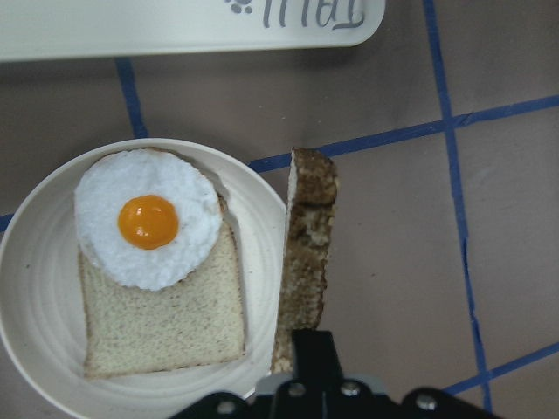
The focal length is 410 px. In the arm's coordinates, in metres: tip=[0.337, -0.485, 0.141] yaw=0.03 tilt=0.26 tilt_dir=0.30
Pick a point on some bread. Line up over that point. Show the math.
Bread: pixel (313, 174)
Where the gripper would land: (248, 279)
Offset right in the picture ≈ 0.002 m
Offset up in the picture ≈ 0.072 m
Picture right, in the arm's axes = (cos(yaw), sin(yaw)) = (cos(0.03), sin(0.03)) = (1.000, 0.030)
Picture up, in the arm's axes = (-sin(yaw), cos(yaw)) = (-0.030, 1.000)
Move = offset right · picture right + offset up · picture up = 0.002 · (1.000, 0.030) + 0.072 · (-0.030, 1.000) = (0.000, 0.072) m
Goal = tip + move = (0.337, -0.485) + (0.000, 0.072) = (0.337, -0.413) m
Distance to move = √(0.000² + 0.072²) = 0.072 m
Lined up already (within 0.02 m)? 0.072 ≥ 0.02, so no
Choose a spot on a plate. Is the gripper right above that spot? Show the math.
Plate: pixel (41, 303)
Where the gripper would land: (248, 279)
Offset right in the picture ≈ -0.138 m
Offset up in the picture ≈ -0.003 m
Picture right, in the arm's axes = (cos(yaw), sin(yaw)) = (cos(0.03), sin(0.03)) = (1.000, 0.030)
Picture up, in the arm's axes = (-sin(yaw), cos(yaw)) = (-0.030, 1.000)
Move = offset right · picture right + offset up · picture up = -0.138 · (1.000, 0.030) + (-0.003) · (-0.030, 1.000) = (-0.138, -0.007) m
Goal = tip + move = (0.337, -0.485) + (-0.138, -0.007) = (0.199, -0.492) m
Distance to move = √((-0.138)² + (-0.007)²) = 0.138 m
Lined up (within 0.02 m)? 0.138 ≥ 0.02, so no
